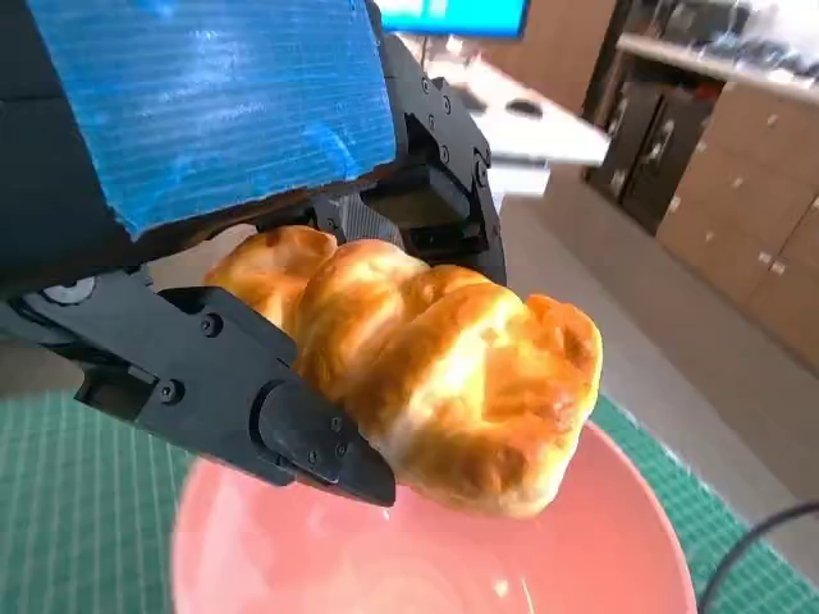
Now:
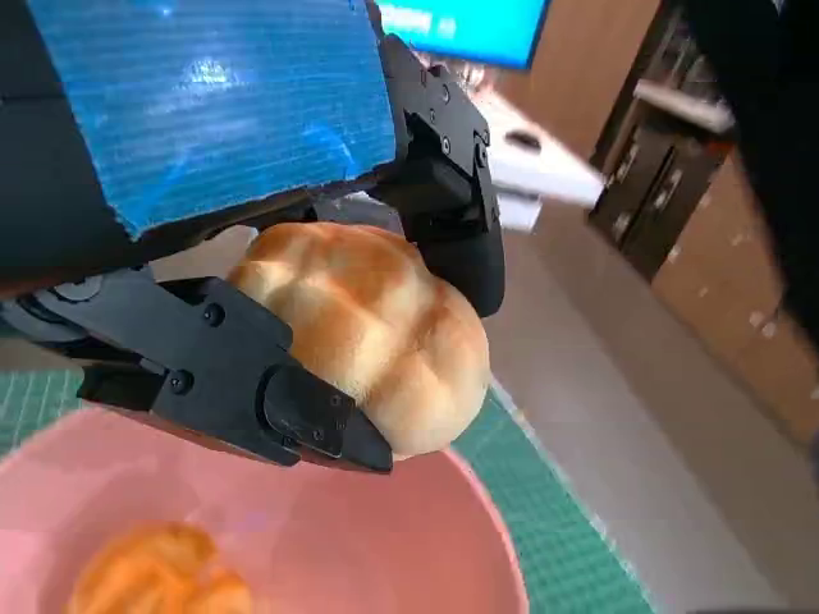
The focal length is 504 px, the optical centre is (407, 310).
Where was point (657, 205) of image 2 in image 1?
[652, 156]
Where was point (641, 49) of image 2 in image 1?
[619, 0]
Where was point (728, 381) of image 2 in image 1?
[743, 322]
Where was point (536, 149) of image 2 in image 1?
[538, 116]
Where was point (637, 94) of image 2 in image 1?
[621, 46]
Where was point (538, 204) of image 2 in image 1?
[545, 170]
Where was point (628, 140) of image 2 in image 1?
[617, 94]
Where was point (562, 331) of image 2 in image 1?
[575, 293]
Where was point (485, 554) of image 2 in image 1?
[608, 477]
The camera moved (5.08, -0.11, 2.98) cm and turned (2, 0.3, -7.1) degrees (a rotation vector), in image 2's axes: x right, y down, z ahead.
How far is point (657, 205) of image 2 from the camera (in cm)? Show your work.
Match in image 1: (652, 156)
Lens distortion: small
With the camera's turn undone = (652, 156) rotated by (-2, -0.3, 7.1) degrees = (662, 206)
Disparity in x = 662 - 657 = 5 px, too small to triangulate
Depth ≈ 258.8 cm
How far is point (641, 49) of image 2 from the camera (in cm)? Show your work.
Match in image 1: (619, 0)
Lens distortion: small
With the camera's turn undone = (619, 0) rotated by (-2, -0.3, 7.1) degrees = (647, 52)
Disparity in x = 647 - 641 = 6 px, too small to triangulate
Depth ≈ 283.9 cm
